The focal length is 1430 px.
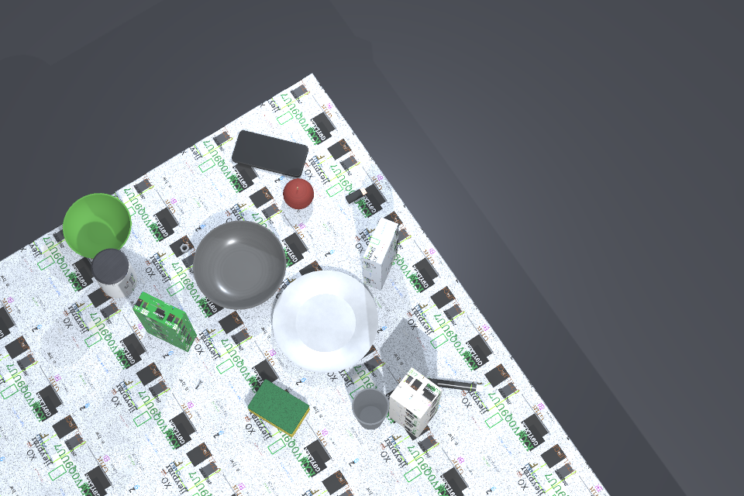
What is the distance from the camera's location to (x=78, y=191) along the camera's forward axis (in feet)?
11.83

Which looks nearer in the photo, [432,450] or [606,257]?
[432,450]

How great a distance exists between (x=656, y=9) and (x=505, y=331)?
3.154 ft

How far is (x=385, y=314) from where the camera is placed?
9.449 ft

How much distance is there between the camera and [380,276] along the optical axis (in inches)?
110.04

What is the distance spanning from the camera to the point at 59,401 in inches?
111.42

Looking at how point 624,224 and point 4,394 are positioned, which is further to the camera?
point 624,224

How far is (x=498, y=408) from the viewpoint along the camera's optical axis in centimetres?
282.2

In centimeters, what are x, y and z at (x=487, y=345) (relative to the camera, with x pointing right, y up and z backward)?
(23.2, -19.4, -286.0)

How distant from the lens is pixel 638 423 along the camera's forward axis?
3.42m

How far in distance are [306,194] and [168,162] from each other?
30.9cm

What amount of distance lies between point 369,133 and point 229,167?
744mm

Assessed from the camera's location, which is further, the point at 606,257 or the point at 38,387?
the point at 606,257

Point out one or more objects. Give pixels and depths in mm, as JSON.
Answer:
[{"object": "box", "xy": [165, 322], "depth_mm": 2687}, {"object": "plug", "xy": [356, 195], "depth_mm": 2945}]

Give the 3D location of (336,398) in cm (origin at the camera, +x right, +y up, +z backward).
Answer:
(-7.0, -29.8, -282.9)

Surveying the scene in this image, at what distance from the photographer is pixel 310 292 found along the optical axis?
2.89m

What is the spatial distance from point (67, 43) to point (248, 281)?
3.799 ft

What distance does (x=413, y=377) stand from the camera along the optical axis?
8.630ft
